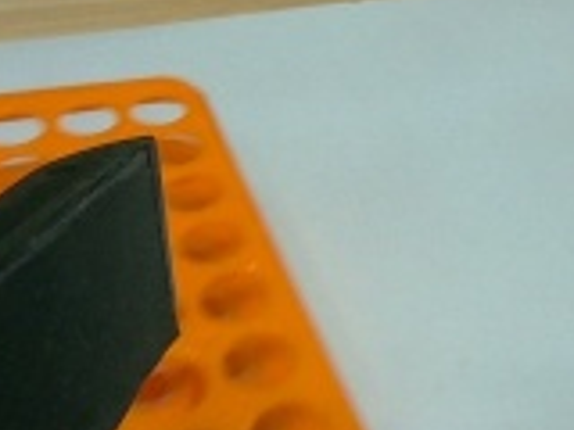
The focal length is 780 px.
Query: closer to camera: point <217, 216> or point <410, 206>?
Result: Point <217, 216>
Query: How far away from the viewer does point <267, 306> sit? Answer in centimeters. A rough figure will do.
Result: 23 cm
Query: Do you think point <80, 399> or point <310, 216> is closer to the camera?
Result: Point <80, 399>
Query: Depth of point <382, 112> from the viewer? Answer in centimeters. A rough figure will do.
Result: 37 cm
